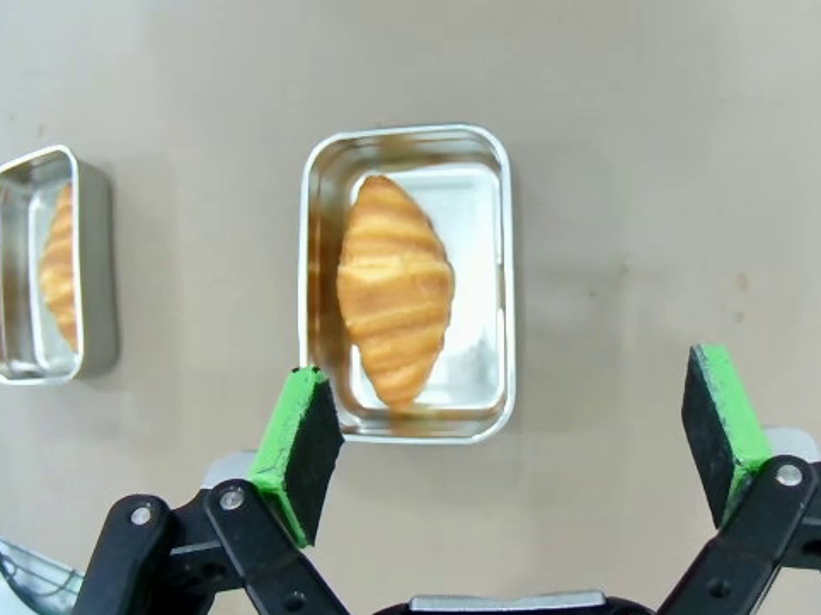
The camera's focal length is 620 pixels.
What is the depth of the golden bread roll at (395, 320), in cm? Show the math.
Actual span: about 14.0 cm
Edges: (395, 183), (395, 408)
Span in the image = 408 - 183 = 225 px
Distance = focal length * actual span / span in the image = 620 * 14.0 / 225 = 38.6 cm
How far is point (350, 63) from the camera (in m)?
0.43
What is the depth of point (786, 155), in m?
0.39
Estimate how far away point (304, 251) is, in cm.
35.2
